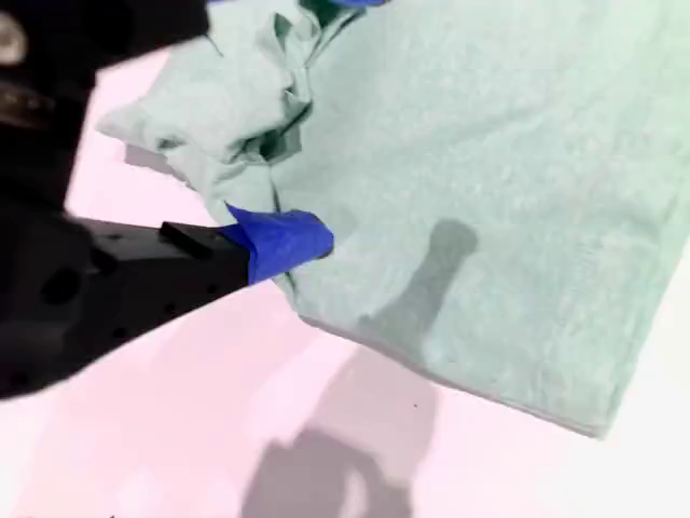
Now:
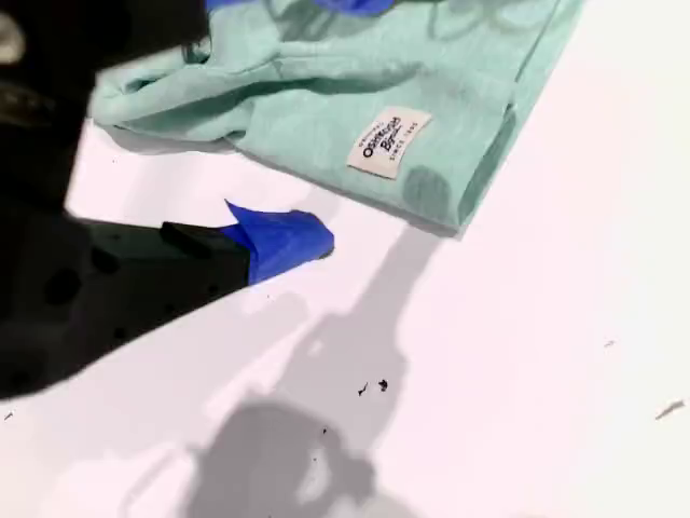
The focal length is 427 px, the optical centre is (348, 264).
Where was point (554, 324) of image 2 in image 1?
out of view
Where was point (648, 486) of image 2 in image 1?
out of view
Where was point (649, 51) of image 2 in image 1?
out of view
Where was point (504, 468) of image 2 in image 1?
out of view
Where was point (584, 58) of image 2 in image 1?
out of view
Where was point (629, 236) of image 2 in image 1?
out of view
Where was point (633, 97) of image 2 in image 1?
out of view
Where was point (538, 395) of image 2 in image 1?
out of view
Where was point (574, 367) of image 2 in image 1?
out of view
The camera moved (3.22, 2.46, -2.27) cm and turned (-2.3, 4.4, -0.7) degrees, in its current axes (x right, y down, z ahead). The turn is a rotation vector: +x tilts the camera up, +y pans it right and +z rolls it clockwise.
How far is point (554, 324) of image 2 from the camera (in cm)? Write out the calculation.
Same point in image 1: out of view, so can't triangulate
Depth by eye ≈ 10.0 cm
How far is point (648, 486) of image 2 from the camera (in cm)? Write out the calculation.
Same point in image 1: out of view, so can't triangulate
Depth by eye ≈ 8.4 cm
